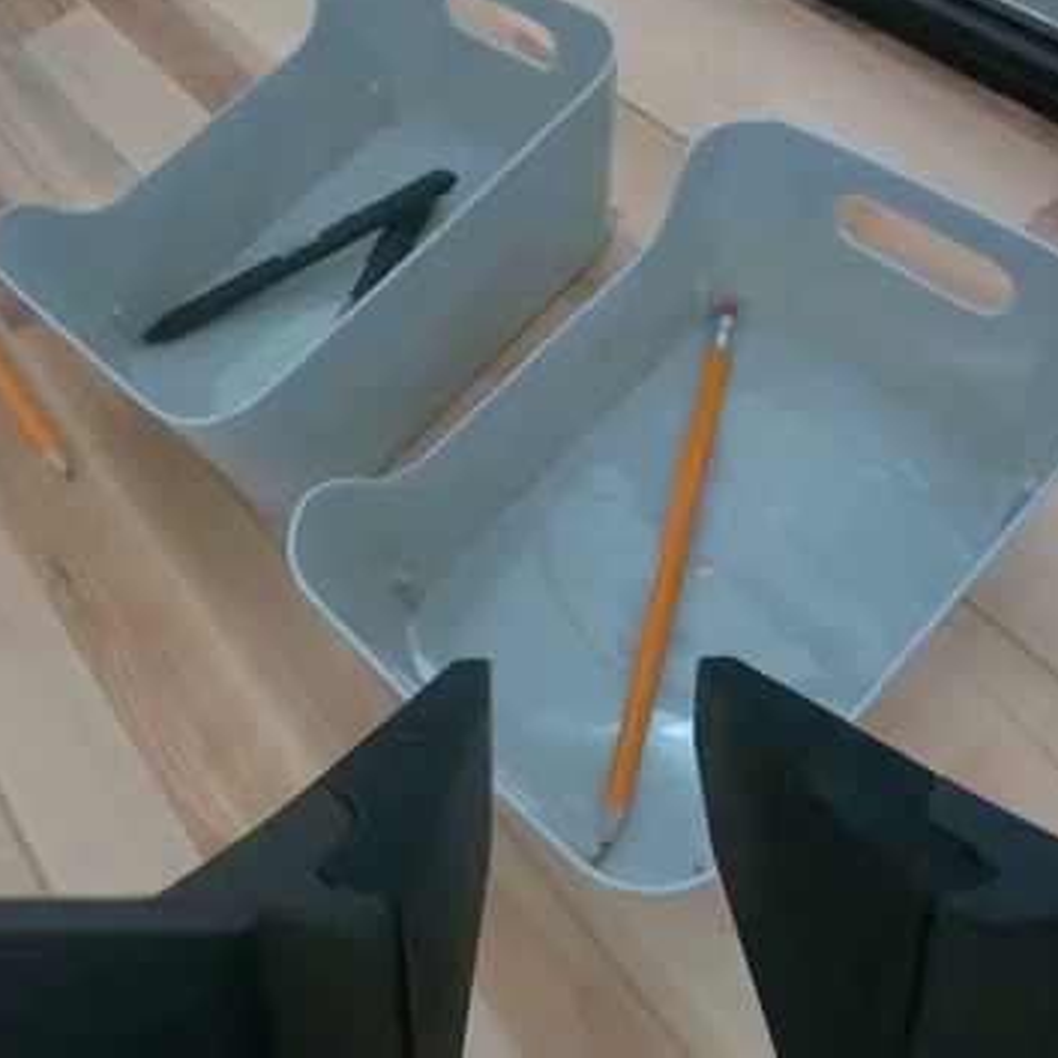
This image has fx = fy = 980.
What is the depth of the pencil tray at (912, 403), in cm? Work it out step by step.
Actual size ~ 14.2 cm
Edges: (572, 319), (919, 641)
Apparent size = sqrt((919 - 572)**2 + (641 - 319)**2) = 473 px
Depth = focal length * actual size / apparent size = 980 * 14.2 / 473 = 29.4 cm
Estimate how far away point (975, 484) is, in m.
0.304
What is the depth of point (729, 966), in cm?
26.0
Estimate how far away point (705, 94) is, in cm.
40.6
